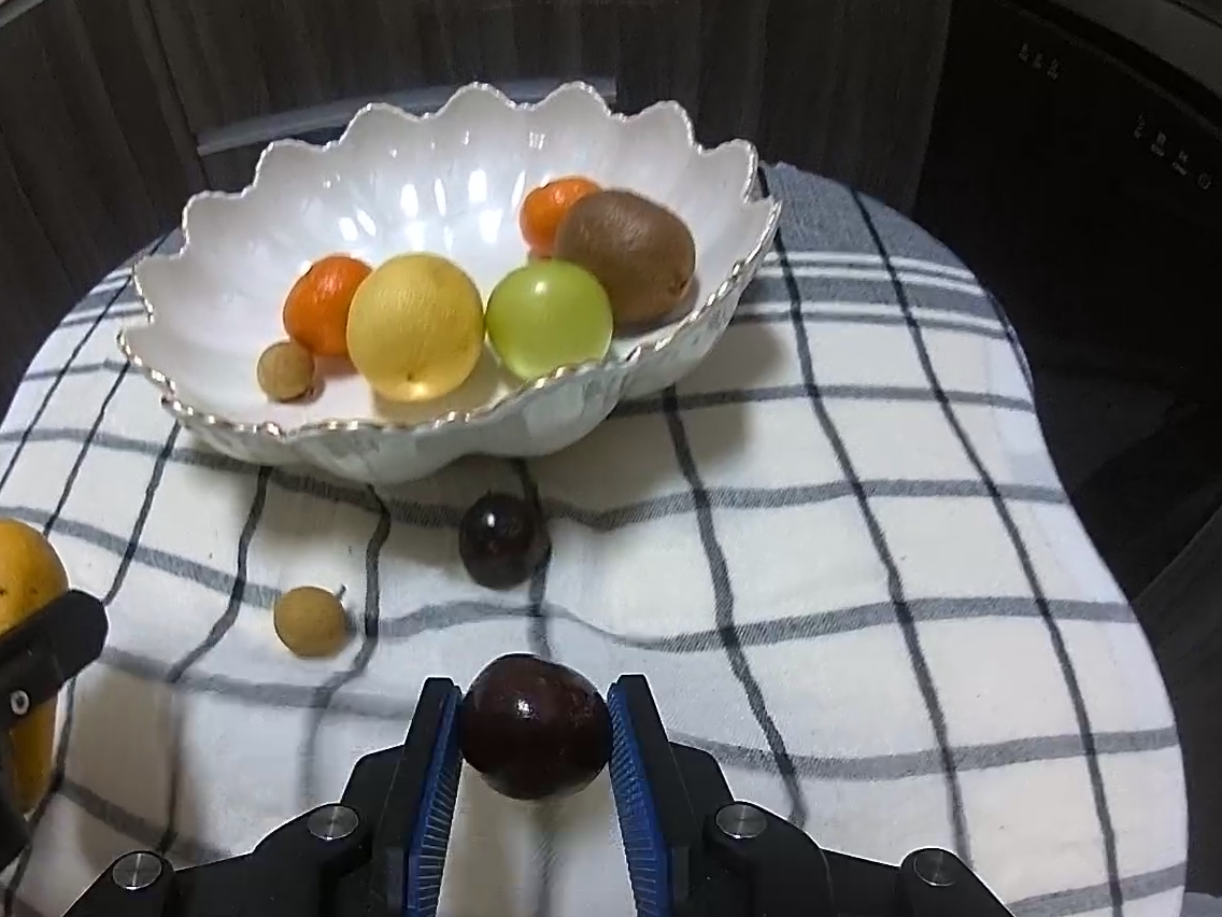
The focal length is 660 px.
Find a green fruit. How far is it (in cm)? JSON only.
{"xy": [550, 313], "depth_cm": 22.9}
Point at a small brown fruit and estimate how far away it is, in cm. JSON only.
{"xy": [310, 624], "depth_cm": 19.5}
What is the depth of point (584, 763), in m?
0.107
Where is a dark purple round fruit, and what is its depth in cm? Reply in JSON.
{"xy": [531, 725], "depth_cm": 10.4}
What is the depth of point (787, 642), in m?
0.195
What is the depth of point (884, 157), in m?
0.684
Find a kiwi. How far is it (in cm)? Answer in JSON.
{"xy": [621, 236], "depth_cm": 24.2}
